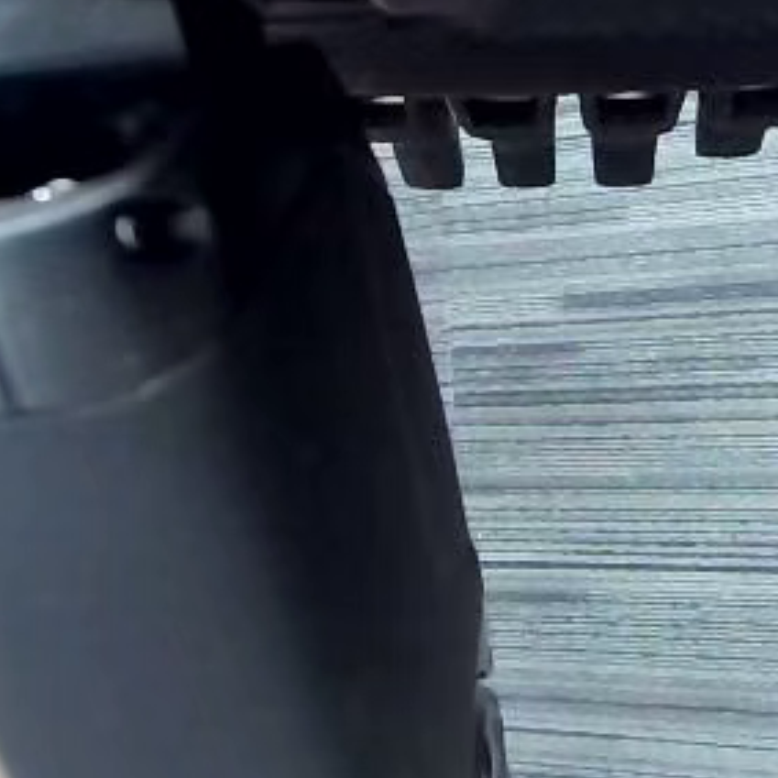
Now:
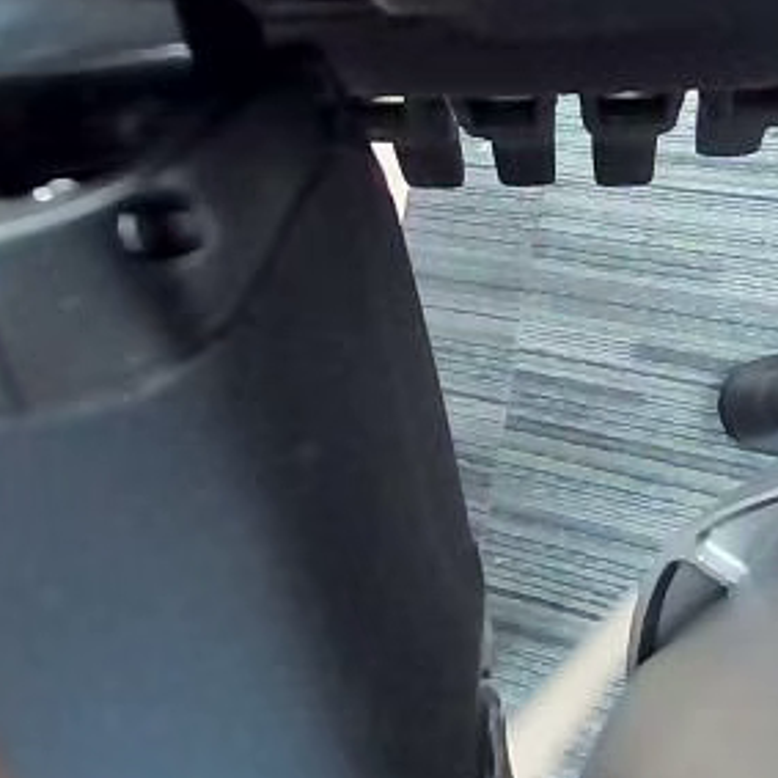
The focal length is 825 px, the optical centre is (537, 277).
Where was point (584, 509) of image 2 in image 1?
[547, 466]
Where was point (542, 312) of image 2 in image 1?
[466, 287]
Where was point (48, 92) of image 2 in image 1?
on the gripper
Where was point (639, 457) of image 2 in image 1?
[588, 404]
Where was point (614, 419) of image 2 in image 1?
[556, 373]
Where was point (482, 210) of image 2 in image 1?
hidden
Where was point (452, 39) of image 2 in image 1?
on the gripper
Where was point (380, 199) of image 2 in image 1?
on the gripper
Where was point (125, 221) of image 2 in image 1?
on the gripper
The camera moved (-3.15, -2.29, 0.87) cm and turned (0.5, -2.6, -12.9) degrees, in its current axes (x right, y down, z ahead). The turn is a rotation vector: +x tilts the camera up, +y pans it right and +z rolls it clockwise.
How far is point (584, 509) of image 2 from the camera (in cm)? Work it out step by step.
In image 1: (547, 466)
Lens distortion: small
With the camera's turn undone = (547, 466) rotated by (-0.5, 2.6, 12.9) degrees = (541, 475)
Shift in x = 541 - 584 = -43 px
Pixels from centre = 541 - 537 = 4 px
Depth = (focal length · move right - pixels from centre · move ahead) / shift = (825 · (-3.15) - 4 · 0.87) / (-43) = (-2598.75 - 3.48) / (-43) = -2602.23 / (-43) = 60.5 cm
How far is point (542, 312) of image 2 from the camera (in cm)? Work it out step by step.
In image 1: (466, 287)
Lens distortion: small
With the camera's turn undone = (466, 287) rotated by (-0.5, 2.6, 12.9) degrees = (502, 282)
Shift in x = 502 - 542 = -40 px
Pixels from centre = 502 - 537 = -35 px
Depth = (focal length · move right - pixels from centre · move ahead) / shift = (825 · (-3.15) - (-35) · 0.87) / (-40) = (-2598.75 - (-30.45)) / (-40) = -2568.3 / (-40) = 64.2 cm
